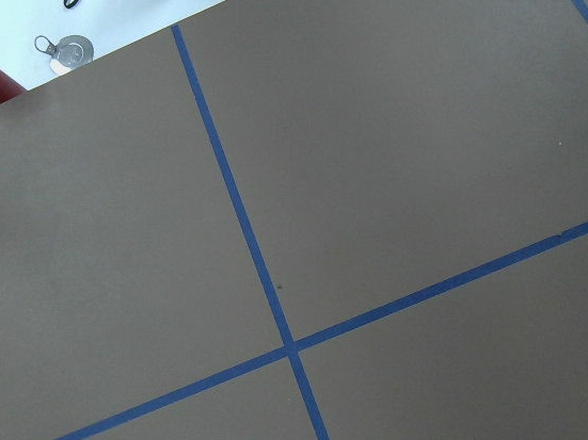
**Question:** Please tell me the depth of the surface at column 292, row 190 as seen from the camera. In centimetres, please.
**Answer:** 51.2 centimetres

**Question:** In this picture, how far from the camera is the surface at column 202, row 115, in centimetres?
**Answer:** 55.7 centimetres

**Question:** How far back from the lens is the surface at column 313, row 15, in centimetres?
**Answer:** 56.4 centimetres

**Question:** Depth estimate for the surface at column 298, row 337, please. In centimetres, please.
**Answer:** 47.0 centimetres

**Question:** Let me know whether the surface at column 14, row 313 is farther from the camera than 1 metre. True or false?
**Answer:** False

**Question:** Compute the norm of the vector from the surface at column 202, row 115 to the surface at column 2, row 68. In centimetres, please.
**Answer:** 41.3 centimetres

